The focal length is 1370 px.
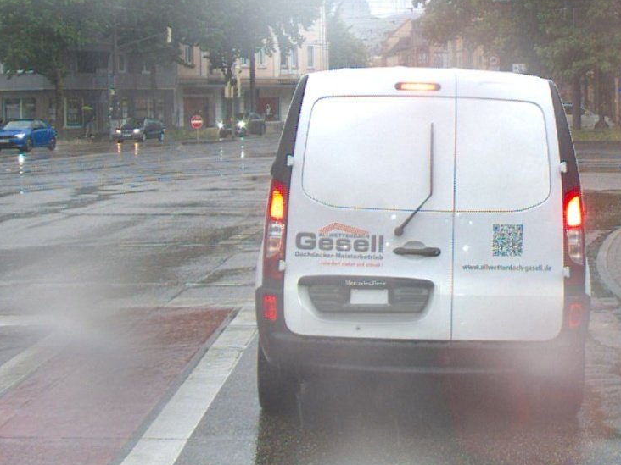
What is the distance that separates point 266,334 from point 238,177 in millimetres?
753

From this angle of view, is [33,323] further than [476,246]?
Yes

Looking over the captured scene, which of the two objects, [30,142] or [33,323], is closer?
[33,323]

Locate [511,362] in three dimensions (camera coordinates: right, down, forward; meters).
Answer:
(0.99, 0.61, 6.76)

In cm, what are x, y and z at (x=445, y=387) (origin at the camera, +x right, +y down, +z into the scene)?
(69, 75, 699)

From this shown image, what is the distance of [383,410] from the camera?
22.3 feet

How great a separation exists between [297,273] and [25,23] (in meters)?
73.3

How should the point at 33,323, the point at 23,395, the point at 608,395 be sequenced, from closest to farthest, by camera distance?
the point at 608,395 → the point at 23,395 → the point at 33,323

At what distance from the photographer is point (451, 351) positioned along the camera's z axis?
6791 mm

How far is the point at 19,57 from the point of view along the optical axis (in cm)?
8088

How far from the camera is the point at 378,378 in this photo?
685cm

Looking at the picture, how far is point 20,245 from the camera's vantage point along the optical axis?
17.5 m

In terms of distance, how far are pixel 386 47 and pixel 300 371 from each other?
1.60m

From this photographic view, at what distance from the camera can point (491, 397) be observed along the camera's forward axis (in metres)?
6.76

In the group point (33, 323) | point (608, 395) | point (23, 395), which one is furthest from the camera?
point (33, 323)

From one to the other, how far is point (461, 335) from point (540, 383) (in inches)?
17.8

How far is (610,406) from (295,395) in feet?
5.06

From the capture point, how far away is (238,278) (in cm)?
690

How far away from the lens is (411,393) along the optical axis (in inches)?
268

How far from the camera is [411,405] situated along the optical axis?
6802 millimetres

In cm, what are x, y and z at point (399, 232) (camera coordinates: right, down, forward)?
(44, 0, 685)

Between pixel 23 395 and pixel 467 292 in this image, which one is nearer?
pixel 467 292

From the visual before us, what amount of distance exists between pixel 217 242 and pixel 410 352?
109 centimetres
